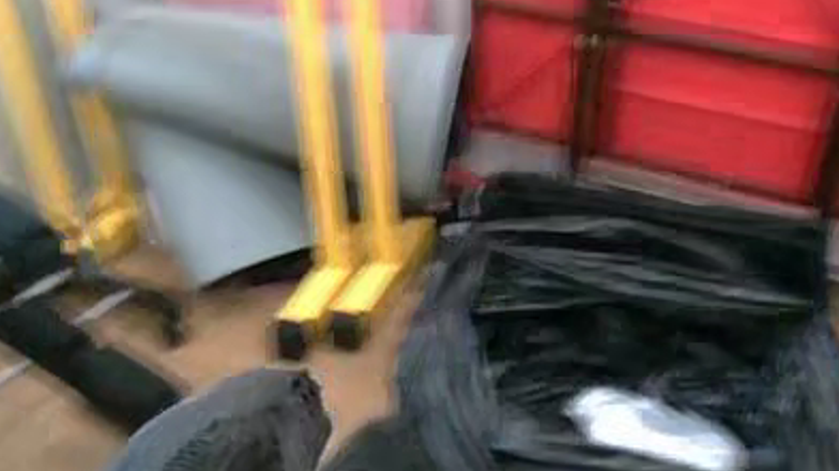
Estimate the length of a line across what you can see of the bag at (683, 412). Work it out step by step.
Physical span: about 49.0 cm
Endpoints: (400, 366), (837, 437)
Apparent span = sqrt((837 - 400)^2 + (437 - 366)^2) = 443 px
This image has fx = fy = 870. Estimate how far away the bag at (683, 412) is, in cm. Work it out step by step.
Distance from the camera = focal length * physical span / apparent span = 870 * 49.0 / 443 = 96.2 cm
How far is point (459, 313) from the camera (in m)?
1.029
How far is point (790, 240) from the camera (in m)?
1.099
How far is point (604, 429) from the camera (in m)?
0.995
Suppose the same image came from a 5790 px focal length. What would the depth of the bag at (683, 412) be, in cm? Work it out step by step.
Distance from the camera = focal length * physical span / apparent span = 5790 * 49.0 / 443 = 640.4 cm
